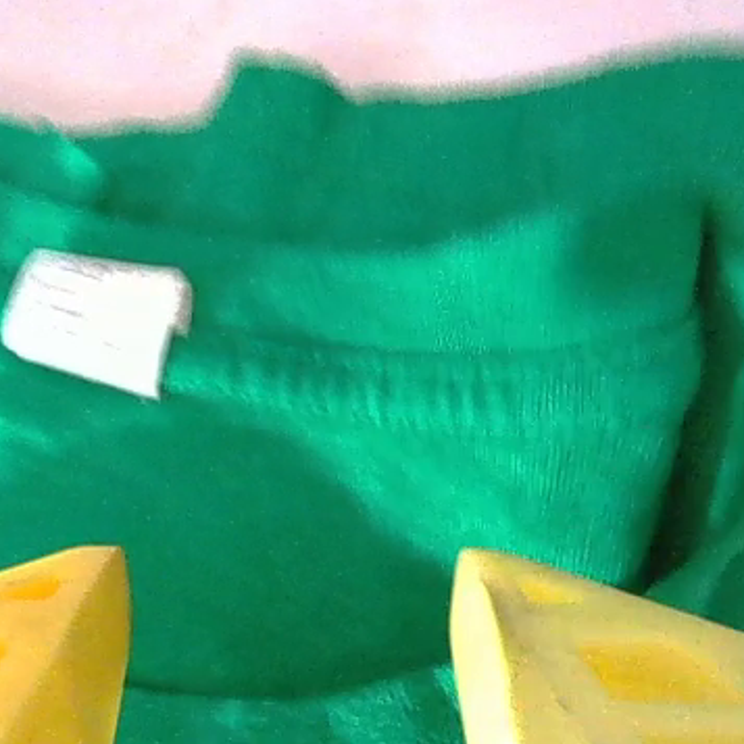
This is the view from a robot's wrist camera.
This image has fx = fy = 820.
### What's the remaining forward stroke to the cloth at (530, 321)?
about 0.03 m

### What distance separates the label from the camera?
about 0.14 m

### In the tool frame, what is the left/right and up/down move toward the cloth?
0.03 m to the right / 0.02 m up

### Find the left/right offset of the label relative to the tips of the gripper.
0.03 m to the left

